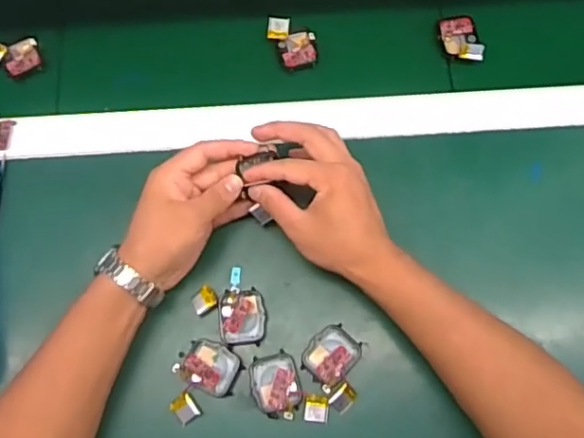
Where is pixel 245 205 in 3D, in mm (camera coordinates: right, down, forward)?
(-40, -12, 498)

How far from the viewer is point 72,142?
55.3 cm

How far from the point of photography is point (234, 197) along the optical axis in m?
0.47

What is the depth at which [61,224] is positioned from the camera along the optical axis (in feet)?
1.80

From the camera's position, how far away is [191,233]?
45.0 cm

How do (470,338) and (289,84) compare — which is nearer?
(470,338)

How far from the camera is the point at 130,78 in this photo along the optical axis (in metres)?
0.57

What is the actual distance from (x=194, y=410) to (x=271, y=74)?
313mm

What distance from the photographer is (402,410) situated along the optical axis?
1.543ft

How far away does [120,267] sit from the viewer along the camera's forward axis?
44.2 centimetres

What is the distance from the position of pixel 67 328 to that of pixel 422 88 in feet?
1.22

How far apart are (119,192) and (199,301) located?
14.9 cm

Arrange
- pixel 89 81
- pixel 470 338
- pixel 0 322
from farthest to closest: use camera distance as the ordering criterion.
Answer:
pixel 89 81
pixel 0 322
pixel 470 338

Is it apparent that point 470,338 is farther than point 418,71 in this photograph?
No

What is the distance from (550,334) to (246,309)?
256 mm

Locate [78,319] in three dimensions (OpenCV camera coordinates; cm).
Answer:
(-15.9, 7.5, 43.7)

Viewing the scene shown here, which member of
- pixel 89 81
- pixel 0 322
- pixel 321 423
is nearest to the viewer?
pixel 321 423

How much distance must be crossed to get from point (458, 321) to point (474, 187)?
6.13 inches

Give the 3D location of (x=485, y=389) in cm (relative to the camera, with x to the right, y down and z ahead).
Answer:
(13.8, 12.1, 41.2)

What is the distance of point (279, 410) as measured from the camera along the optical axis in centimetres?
46.2

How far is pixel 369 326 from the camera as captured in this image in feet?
1.61

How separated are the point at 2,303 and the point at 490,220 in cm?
44.1

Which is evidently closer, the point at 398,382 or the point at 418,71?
the point at 398,382
